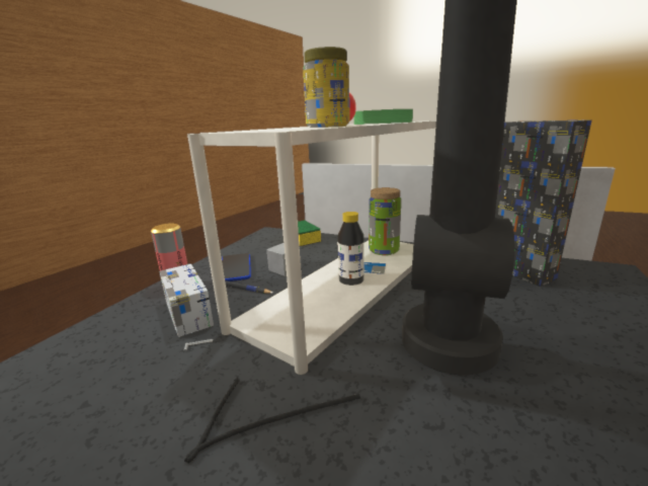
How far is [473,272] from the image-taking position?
39.5 cm

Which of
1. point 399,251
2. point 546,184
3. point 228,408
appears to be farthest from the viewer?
point 399,251

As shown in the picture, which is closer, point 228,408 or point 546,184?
point 228,408

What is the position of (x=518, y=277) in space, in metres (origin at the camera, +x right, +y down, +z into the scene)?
(0.395, 0.071, 0.679)

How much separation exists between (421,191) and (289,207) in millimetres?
873

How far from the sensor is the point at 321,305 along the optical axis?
0.584m

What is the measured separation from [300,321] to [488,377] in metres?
0.252

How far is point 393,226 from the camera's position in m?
0.756

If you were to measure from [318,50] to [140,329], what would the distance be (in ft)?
1.696

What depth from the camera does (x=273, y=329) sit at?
521 millimetres

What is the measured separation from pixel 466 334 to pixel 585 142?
41.6 cm

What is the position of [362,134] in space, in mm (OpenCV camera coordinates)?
(55, -155, 476)

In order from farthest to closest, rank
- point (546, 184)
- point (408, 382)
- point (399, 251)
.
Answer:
point (399, 251) > point (546, 184) > point (408, 382)

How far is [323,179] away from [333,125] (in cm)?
80.2

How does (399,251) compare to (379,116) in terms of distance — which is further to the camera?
(399,251)

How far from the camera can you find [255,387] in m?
0.428

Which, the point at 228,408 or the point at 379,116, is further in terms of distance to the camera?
the point at 379,116

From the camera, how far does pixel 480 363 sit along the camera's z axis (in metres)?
0.425

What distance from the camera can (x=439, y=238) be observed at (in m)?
0.408

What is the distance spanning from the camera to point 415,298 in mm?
623

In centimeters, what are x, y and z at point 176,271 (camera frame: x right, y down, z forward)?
(-27.1, 5.3, 61.4)

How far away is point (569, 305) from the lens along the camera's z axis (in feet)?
1.899

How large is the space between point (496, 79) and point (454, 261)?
210 millimetres
